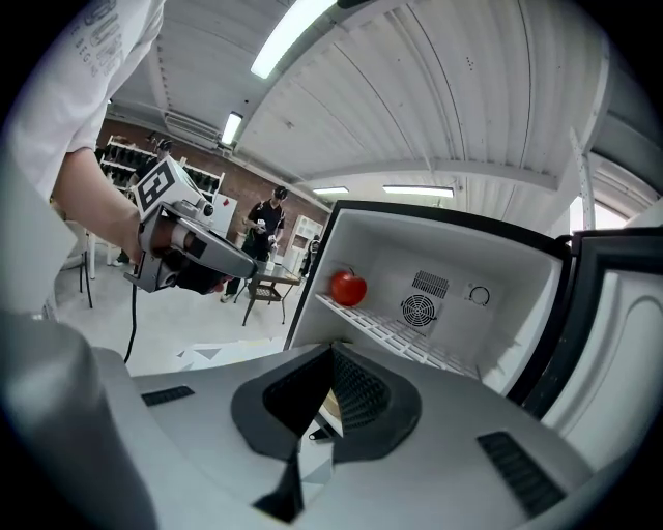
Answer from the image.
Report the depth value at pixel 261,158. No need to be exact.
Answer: 135in.
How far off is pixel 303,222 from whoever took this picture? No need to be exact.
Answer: 174in.
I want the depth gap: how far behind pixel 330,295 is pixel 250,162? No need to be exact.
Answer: 117in.
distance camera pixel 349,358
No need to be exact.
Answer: 3in.
